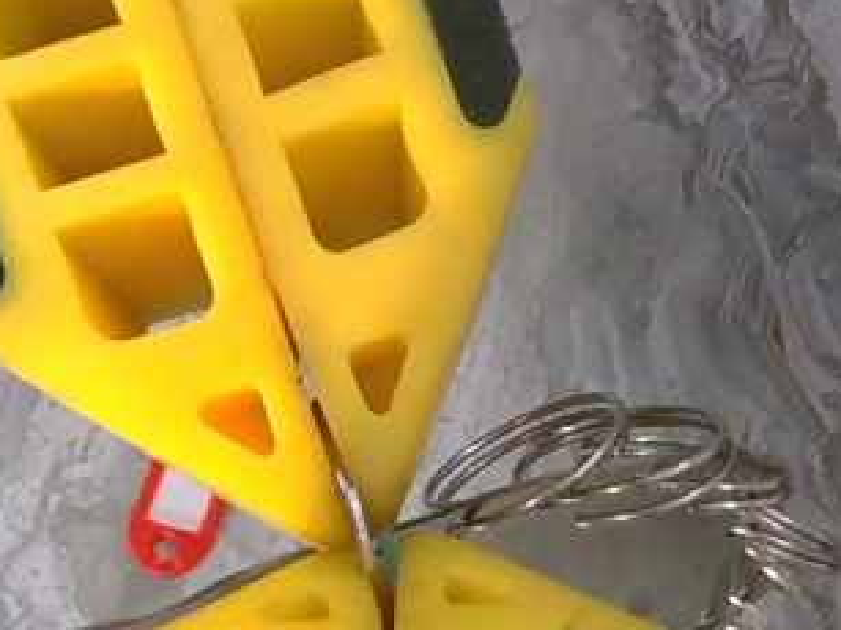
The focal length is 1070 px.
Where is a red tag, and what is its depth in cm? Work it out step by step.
Position in the image: (162, 516)
Endpoints: (134, 508), (213, 547)
Span in pixels = √((213 − 134)² + (547 − 508)²) = 88 px
Actual span ≈ 2.3 cm
Depth = focal length × actual span ÷ span in pixels = 1070 × 2.3 ÷ 88 = 28.0 cm
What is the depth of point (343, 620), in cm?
7.6
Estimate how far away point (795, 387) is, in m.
0.294
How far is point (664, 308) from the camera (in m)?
0.310
